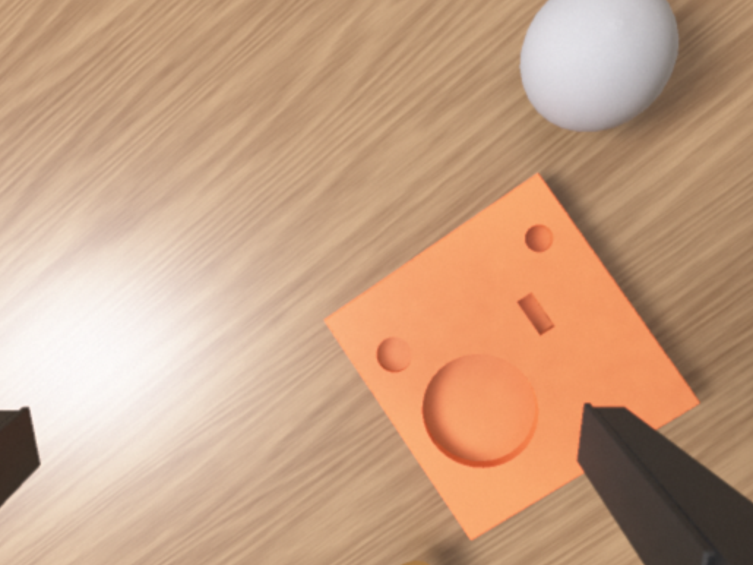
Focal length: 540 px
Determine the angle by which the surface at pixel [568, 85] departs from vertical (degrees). 39°
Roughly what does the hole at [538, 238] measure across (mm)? 8 millimeters
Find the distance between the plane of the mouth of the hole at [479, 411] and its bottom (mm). 6 millimeters
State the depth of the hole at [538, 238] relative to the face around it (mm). 5 millimeters
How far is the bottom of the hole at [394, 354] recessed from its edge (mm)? 3 millimeters
